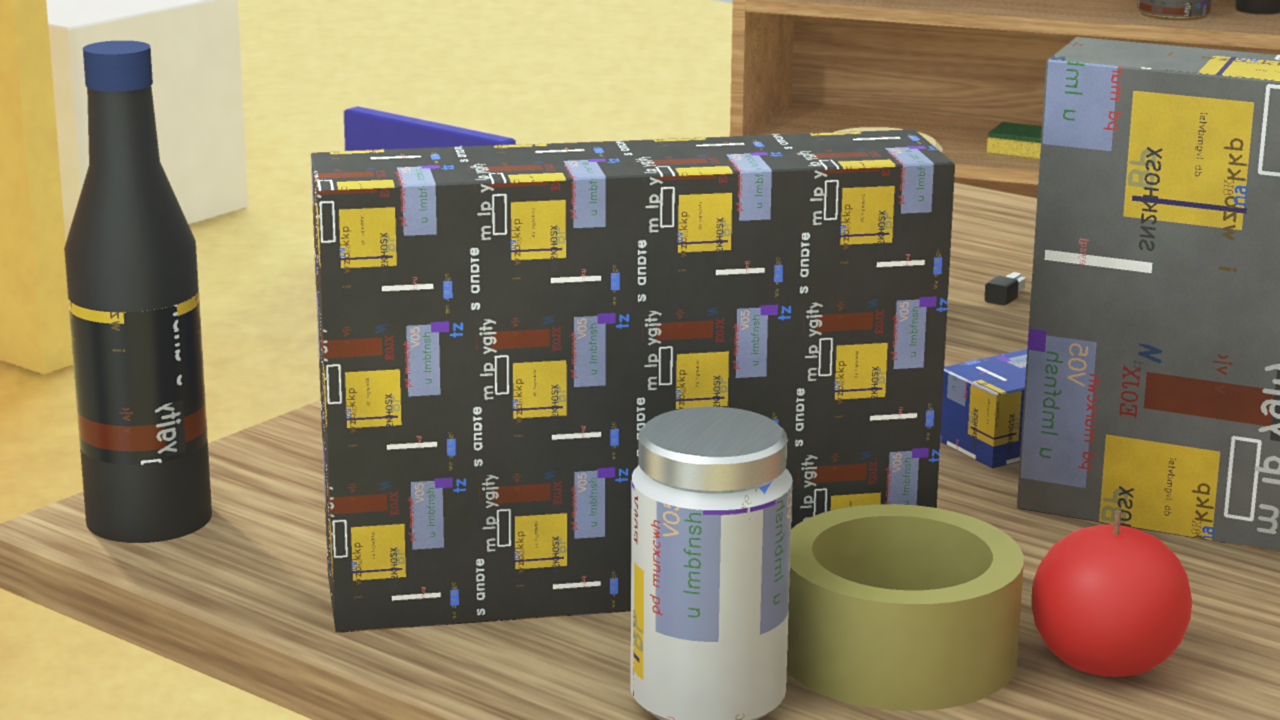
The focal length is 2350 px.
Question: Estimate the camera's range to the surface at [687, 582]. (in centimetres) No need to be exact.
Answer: 91

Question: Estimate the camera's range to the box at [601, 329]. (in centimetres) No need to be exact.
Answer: 99

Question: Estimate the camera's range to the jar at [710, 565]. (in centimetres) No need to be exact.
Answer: 91

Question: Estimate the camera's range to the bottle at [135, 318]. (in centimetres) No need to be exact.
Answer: 107

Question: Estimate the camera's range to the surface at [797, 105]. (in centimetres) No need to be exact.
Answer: 311

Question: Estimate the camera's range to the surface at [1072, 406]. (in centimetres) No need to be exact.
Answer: 112

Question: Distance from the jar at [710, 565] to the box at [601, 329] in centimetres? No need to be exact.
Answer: 13

